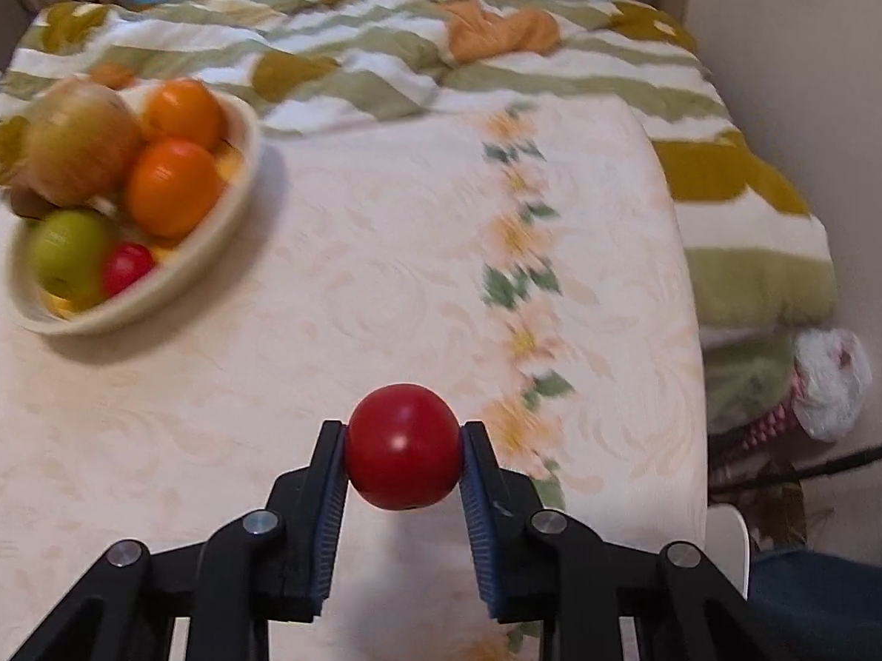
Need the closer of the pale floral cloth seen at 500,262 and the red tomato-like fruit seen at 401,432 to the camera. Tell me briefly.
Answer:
That's the red tomato-like fruit.
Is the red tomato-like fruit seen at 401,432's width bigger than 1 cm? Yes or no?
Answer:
Yes.
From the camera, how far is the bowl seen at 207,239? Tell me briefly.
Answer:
About 20.4 cm from the camera.
